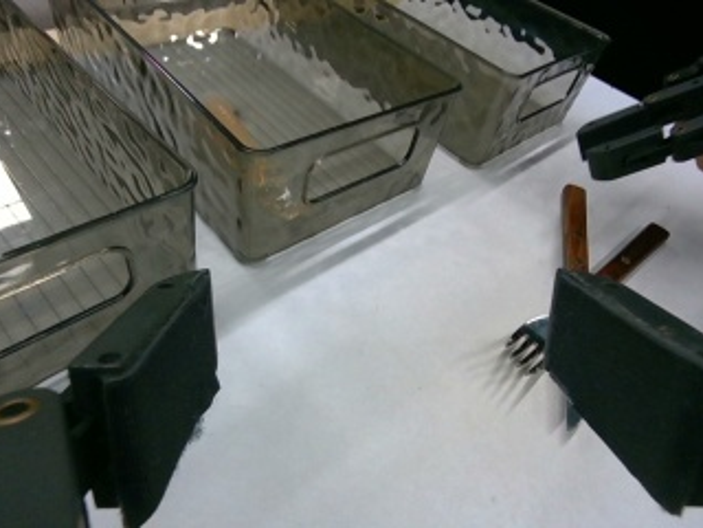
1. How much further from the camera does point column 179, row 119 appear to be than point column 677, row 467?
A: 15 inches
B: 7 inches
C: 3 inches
B: 7 inches
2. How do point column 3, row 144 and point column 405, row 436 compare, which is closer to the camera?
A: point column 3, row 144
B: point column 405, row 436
B: point column 405, row 436
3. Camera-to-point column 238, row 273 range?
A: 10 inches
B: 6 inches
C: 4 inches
A: 10 inches
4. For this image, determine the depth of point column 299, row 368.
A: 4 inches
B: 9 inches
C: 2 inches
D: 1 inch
B: 9 inches
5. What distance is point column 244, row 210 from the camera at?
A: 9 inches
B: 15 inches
A: 9 inches
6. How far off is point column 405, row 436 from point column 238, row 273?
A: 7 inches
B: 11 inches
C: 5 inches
C: 5 inches
